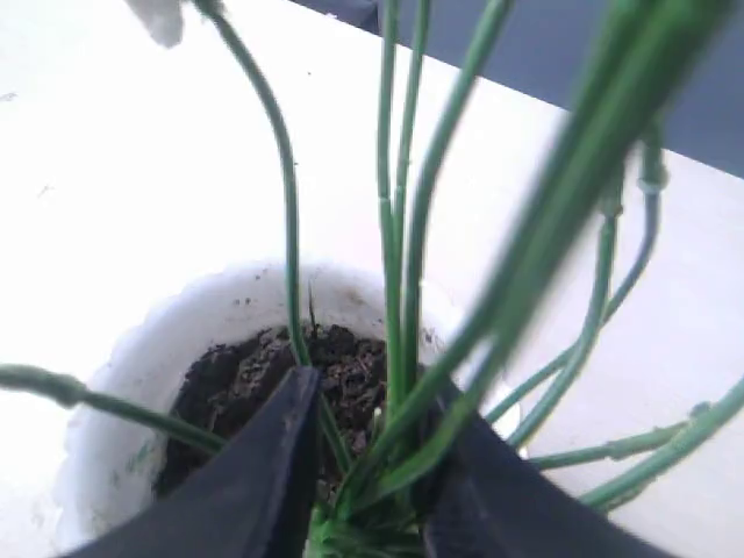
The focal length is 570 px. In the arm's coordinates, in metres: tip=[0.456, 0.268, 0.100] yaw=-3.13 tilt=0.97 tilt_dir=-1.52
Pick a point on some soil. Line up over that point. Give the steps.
Soil: at (243, 378)
Spot straight below the gripper: (377, 524)
Gap right in the image: about -0.045 m
Gap up in the image: about 0.035 m
Image right, in the arm's axes = (cos(yaw), sin(yaw)) = (cos(-3.13), sin(-3.13)) = (-1.000, -0.012)
Image up, in the arm's axes = (-sin(yaw), cos(yaw)) = (0.012, -1.000)
Move = gap right * image right + gap up * image up = -0.045 * (-1.000, -0.012) + 0.035 * (0.012, -1.000) = (0.045, -0.034) m
Target = tip + move = (0.456, 0.268) + (0.045, -0.034) = (0.501, 0.234) m
Distance to move = sqrt(0.045^2 + (-0.034)^2) = 0.056 m
Lined up before the move (within 0.02 m)? 0.056 >= 0.02, so no
